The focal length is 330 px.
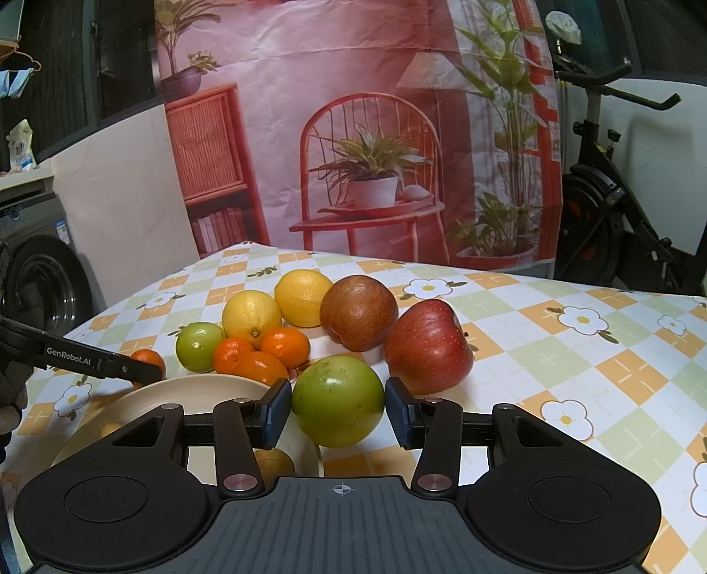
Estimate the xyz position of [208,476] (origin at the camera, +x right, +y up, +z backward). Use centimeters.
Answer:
(-8.1, -10.4, -17.5)

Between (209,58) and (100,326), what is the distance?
0.73 meters

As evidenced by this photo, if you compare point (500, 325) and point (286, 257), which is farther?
point (286, 257)

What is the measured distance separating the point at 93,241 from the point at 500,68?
1629mm

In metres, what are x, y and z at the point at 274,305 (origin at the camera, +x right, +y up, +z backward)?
(-0.058, 0.003, -0.295)

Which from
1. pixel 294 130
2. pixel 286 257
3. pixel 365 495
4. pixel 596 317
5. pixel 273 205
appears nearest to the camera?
pixel 365 495

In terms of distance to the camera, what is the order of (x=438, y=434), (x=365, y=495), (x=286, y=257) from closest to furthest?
(x=365, y=495) → (x=438, y=434) → (x=286, y=257)

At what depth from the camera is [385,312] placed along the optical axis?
261 mm

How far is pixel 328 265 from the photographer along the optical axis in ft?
1.60

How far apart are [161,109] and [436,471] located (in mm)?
1319

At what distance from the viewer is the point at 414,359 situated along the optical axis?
197 millimetres

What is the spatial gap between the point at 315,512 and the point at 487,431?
60 millimetres

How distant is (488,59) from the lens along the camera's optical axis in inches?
28.63

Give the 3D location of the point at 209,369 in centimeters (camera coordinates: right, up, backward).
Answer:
(-11.3, -5.3, -27.1)

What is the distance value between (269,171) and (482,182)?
2.115 ft

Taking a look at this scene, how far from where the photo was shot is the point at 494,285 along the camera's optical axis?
0.36 m

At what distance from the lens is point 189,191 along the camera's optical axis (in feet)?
2.62

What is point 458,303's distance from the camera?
0.33 meters

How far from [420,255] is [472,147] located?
0.39 m

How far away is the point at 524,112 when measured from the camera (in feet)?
2.67

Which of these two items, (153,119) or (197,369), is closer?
(197,369)

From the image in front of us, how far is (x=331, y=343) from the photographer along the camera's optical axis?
30.3cm

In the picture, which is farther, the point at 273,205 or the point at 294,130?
the point at 273,205
